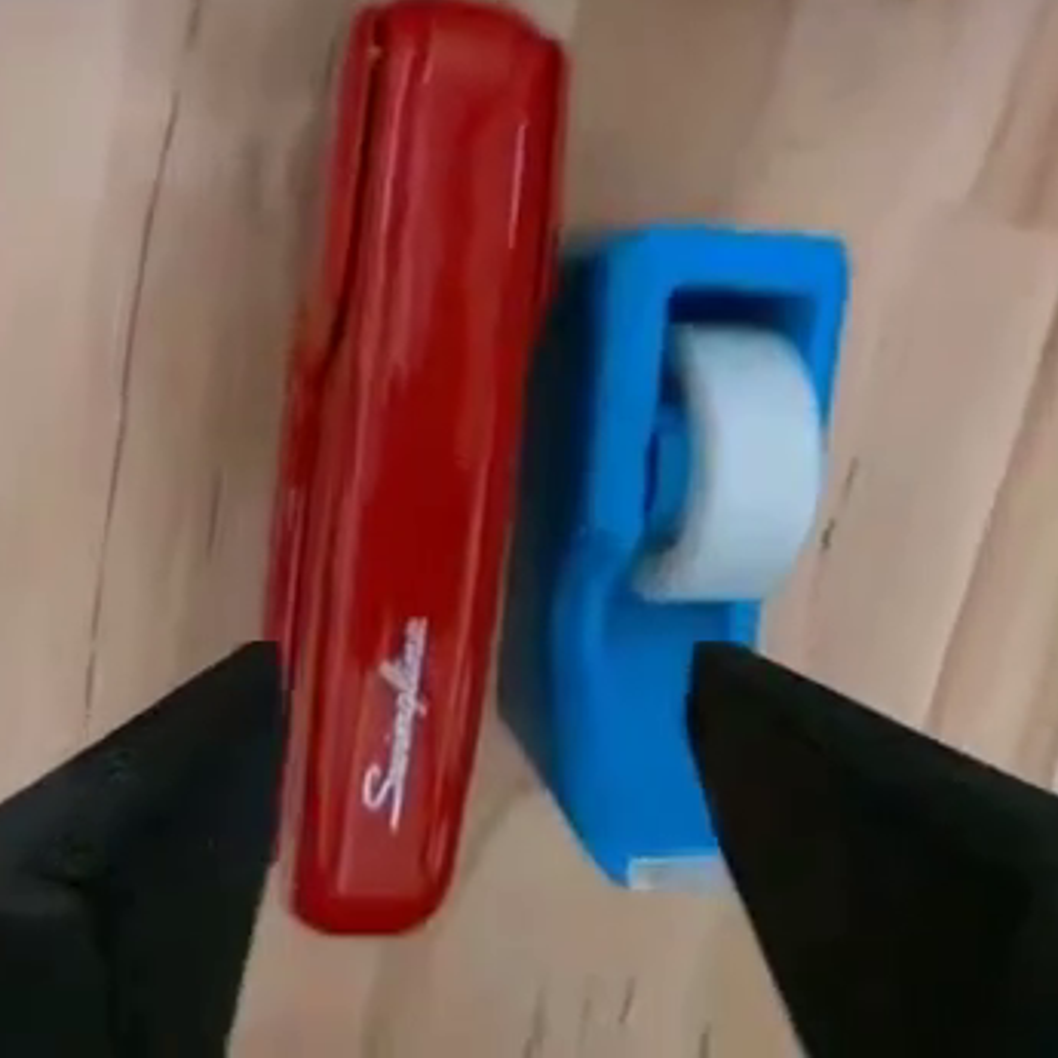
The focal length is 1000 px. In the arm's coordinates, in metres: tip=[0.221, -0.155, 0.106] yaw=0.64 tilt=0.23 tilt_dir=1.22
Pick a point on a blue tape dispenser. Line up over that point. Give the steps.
Blue tape dispenser: pixel (691, 553)
Spot straight below the gripper: (401, 557)
Gap right in the image ~ 0.050 m
Gap up in the image ~ -0.001 m
Image right, in the arm's axes = (cos(yaw), sin(yaw)) = (cos(0.64), sin(0.64)) = (0.802, 0.597)
Image up, in the arm's axes = (-sin(yaw), cos(yaw)) = (-0.597, 0.802)
Move = gap right * image right + gap up * image up = 0.050 * (0.802, 0.597) + (-0.001) * (-0.597, 0.802) = (0.041, 0.029) m
Target = tip + move = (0.221, -0.155) + (0.041, 0.029) = (0.262, -0.126) m
Length of the move = sqrt(0.041**2 + 0.029**2) = 0.050 m
Already lined up (within 0.02 m)? 0.050 >= 0.02, so no
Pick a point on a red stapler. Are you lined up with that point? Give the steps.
Red stapler: pixel (412, 443)
Spot straight below the gripper: (401, 557)
Gap right in the image ~ 0.002 m
Gap up in the image ~ 0.018 m
Image right, in the arm's axes = (cos(yaw), sin(yaw)) = (cos(0.64), sin(0.64)) = (0.802, 0.597)
Image up, in the arm's axes = (-sin(yaw), cos(yaw)) = (-0.597, 0.802)
Move = gap right * image right + gap up * image up = 0.002 * (0.802, 0.597) + 0.018 * (-0.597, 0.802) = (-0.009, 0.016) m
Target = tip + move = (0.221, -0.155) + (-0.009, 0.016) = (0.212, -0.139) m
Length of the move = sqrt((-0.009)**2 + 0.016**2) = 0.018 m
Lined up (within 0.02 m)? 0.018 < 0.02, so yes
